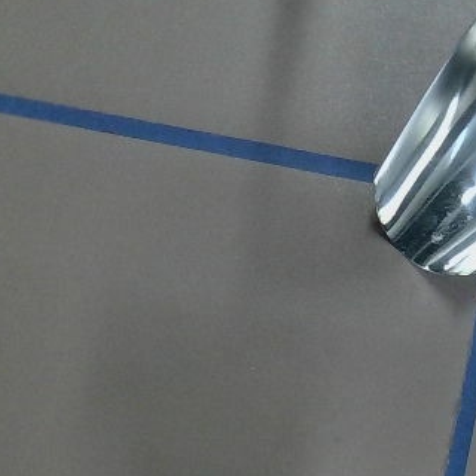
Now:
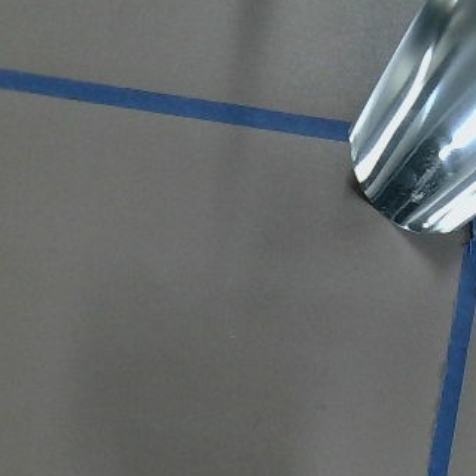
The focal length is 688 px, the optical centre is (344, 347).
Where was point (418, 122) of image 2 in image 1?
[442, 167]
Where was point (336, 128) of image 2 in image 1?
[361, 170]
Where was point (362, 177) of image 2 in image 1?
[384, 218]
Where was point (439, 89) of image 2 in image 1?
[464, 136]
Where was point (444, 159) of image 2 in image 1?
[466, 203]
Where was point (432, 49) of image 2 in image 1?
[458, 97]
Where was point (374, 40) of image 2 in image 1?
[400, 86]
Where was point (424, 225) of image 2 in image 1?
[445, 266]
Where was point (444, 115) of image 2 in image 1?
[467, 160]
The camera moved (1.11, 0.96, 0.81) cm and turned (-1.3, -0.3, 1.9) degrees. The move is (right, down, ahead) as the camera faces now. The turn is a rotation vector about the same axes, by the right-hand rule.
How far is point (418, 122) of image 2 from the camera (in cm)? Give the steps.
Match in image 1: (442, 167)
Lens distortion: small
Without the rotation = (442, 167) rotated by (1.3, 0.3, -1.9) degrees = (440, 147)
Parallax in y = 147 - 122 = 25 px
Pixels from centre = 147 - 347 = -200 px
Depth = (focal length * move down - pixels from centre * move ahead) / parallax = (688 * 0.96 - (-200) * 0.81) / 25 = (660.48 - (-162)) / 25 = 822.48 / 25 = 32.9 cm
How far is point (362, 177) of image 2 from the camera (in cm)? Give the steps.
Match in image 1: (384, 218)
Lens distortion: small
Without the rotation = (384, 218) rotated by (1.3, 0.3, -1.9) degrees = (383, 200)
Parallax in y = 200 - 177 = 23 px
Pixels from centre = 200 - 347 = -147 px
Depth = (focal length * move down - pixels from centre * move ahead) / parallax = (688 * 0.96 - (-147) * 0.81) / 23 = (660.48 - (-119.07)) / 23 = 779.55 / 23 = 33.9 cm
